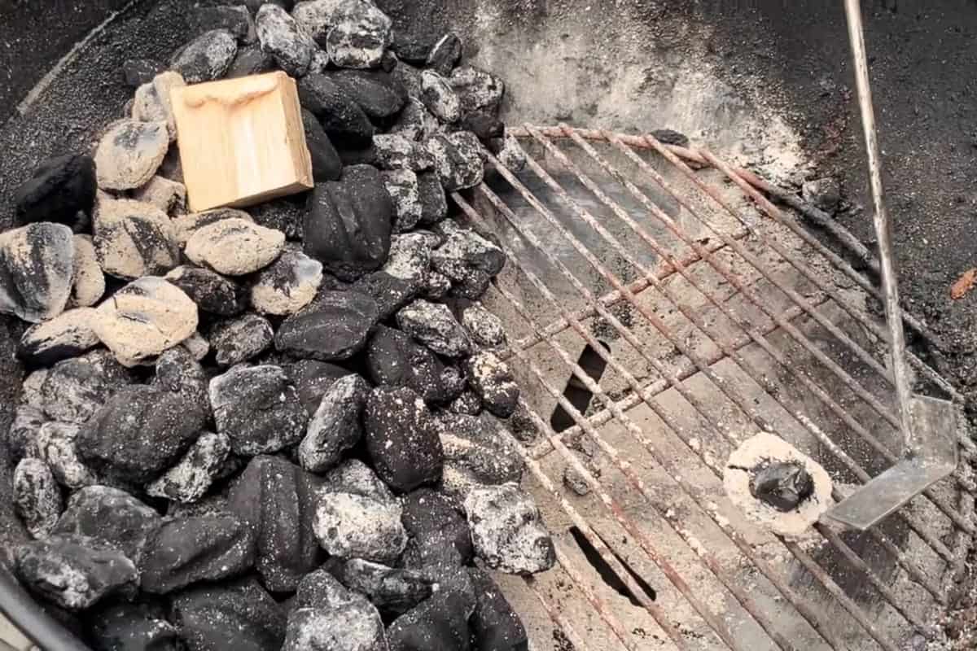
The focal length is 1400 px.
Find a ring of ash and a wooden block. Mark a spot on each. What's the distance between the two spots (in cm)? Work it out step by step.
Ring of ash: pixel (763, 509), depth: about 68.4 cm
Wooden block: pixel (241, 141), depth: about 71.1 cm
Offset in the image plane: about 31.8 cm
Depth offset = 71.1 - 68.4 = 2.7 cm
Total distance = sqrt(offset in the image plane^2 + depth offset^2) = sqrt(31.8^2 + 2.7^2) = 31.9 cm
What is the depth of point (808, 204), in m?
0.79
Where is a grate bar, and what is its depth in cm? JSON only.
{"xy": [659, 287], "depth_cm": 74.8}
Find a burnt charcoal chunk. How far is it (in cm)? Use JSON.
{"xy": [278, 519], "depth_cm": 60.9}
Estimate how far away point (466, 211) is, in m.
0.79
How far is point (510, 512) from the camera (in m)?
0.64
